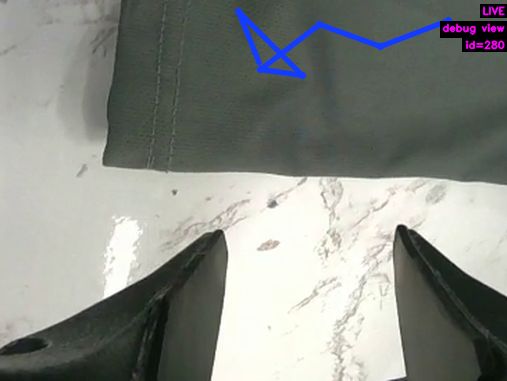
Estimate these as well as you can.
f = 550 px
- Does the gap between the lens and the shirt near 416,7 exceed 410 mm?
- No.
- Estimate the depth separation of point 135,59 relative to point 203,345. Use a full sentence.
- Relative to the camera, point 135,59 is deeper than point 203,345 by 47 mm.
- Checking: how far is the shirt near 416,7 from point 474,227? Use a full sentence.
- The segment joining the shirt near 416,7 and point 474,227 has a length of 157 mm.
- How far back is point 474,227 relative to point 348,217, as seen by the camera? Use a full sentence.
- Taking point 348,217 as the reference, point 474,227 is farther away by 48 mm.
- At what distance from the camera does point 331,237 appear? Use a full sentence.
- From the viewpoint of this photo, point 331,237 is 264 mm away.
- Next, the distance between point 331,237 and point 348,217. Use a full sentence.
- The estimated distance from point 348,217 to point 331,237 is 13 mm.
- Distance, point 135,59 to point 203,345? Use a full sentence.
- Measured in 3D, the distance from point 135,59 to point 203,345 is 92 mm.
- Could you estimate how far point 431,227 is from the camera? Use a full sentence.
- From the lens, point 431,227 is about 291 mm away.
